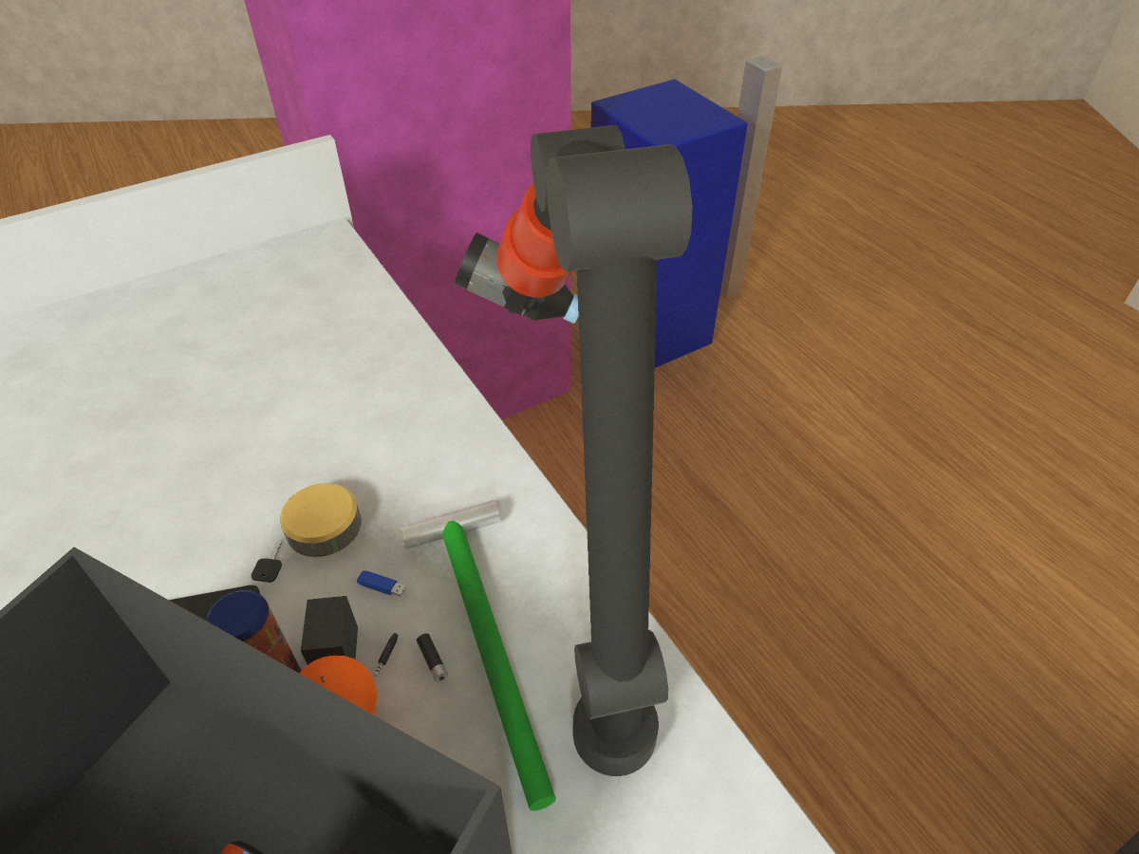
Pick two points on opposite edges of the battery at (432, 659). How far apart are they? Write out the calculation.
True size ≈ 5.1 cm
Opposite edges: (421, 634), (442, 679)
Apparent size = sqrt((442 - 421)^2 + (679 - 634)^2) = 50 px
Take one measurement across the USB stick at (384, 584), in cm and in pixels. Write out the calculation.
True size ≈ 5.3 cm
Opposite edges: (359, 576), (404, 591)
Apparent size = sqrt((404 - 359)^2 + (591 - 576)^2) = 47 px
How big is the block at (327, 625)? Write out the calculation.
True size ≈ 5.8 cm
Opposite edges: (325, 598), (330, 655)
Apparent size = sqrt((330 - 325)^2 + (655 - 598)^2) = 57 px
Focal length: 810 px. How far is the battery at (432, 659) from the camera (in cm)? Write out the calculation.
Depth = focal length * true size / apparent size = 810 * 5.1 / 50 = 82.6 cm
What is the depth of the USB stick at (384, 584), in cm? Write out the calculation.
Depth = focal length * true size / apparent size = 810 * 5.3 / 47 = 91.3 cm
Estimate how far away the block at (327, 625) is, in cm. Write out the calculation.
Depth = focal length * true size / apparent size = 810 * 5.8 / 57 = 82.4 cm
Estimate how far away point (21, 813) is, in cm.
68.6
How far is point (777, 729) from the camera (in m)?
1.711
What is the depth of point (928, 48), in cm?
359.9
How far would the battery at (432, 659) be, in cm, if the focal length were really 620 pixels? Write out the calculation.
Depth = focal length * true size / apparent size = 620 * 5.1 / 50 = 63.2 cm
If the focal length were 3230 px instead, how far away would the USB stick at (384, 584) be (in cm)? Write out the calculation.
Depth = focal length * true size / apparent size = 3230 * 5.3 / 47 = 364.2 cm
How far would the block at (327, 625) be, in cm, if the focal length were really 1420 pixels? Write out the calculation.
Depth = focal length * true size / apparent size = 1420 * 5.8 / 57 = 144.5 cm
